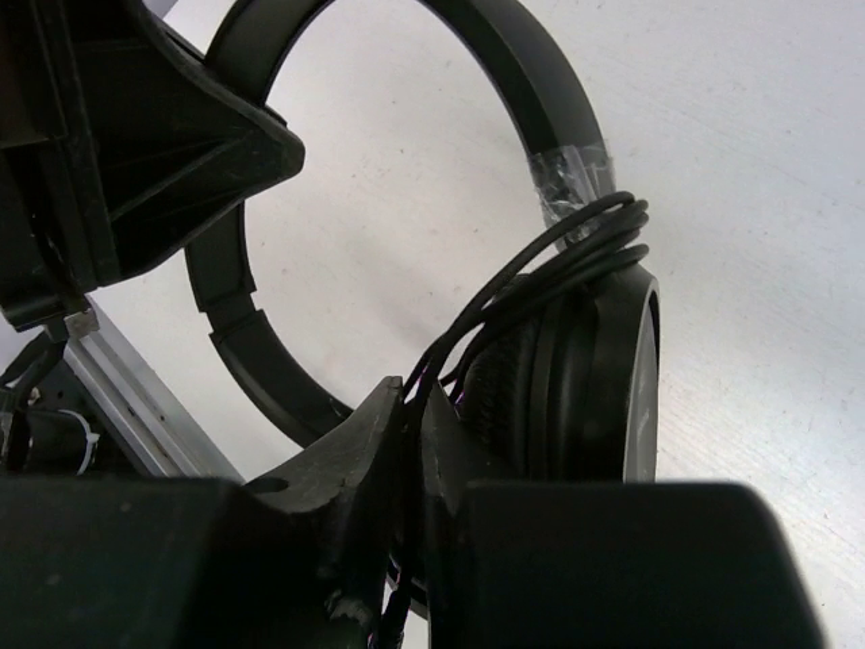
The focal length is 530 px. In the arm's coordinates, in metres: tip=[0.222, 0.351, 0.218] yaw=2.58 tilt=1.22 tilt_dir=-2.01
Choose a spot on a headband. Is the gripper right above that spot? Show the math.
Headband: pixel (533, 80)
Going straight down, the gripper lands at: (410, 391)
Gap right in the image ≈ 0.043 m
Gap up in the image ≈ 0.053 m
Image right, in the arm's axes = (cos(yaw), sin(yaw)) = (cos(2.58), sin(2.58)) = (-0.846, 0.533)
Image up, in the arm's axes = (-sin(yaw), cos(yaw)) = (-0.533, -0.846)
Move = gap right × image right + gap up × image up = 0.043 × (-0.846, 0.533) + 0.053 × (-0.533, -0.846) = (-0.065, -0.022) m
Goal = tip + move = (0.222, 0.351) + (-0.065, -0.022) = (0.157, 0.329) m
Length of the move = √((-0.065)² + (-0.022)²) = 0.069 m
Lined up (within 0.02 m)? 0.069 ≥ 0.02, so no
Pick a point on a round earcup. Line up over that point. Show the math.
Round earcup: pixel (596, 372)
Going straight down, the gripper lands at: (410, 391)
Gap right in the image ≈ 0.051 m
Gap up in the image ≈ -0.004 m
Image right, in the arm's axes = (cos(yaw), sin(yaw)) = (cos(2.58), sin(2.58)) = (-0.846, 0.533)
Image up, in the arm's axes = (-sin(yaw), cos(yaw)) = (-0.533, -0.846)
Move = gap right × image right + gap up × image up = 0.051 × (-0.846, 0.533) + (-0.004) × (-0.533, -0.846) = (-0.041, 0.031) m
Goal = tip + move = (0.222, 0.351) + (-0.041, 0.031) = (0.181, 0.382) m
Length of the move = √((-0.041)² + 0.031²) = 0.051 m
Lined up before the move (within 0.02 m)? 0.051 ≥ 0.02, so no
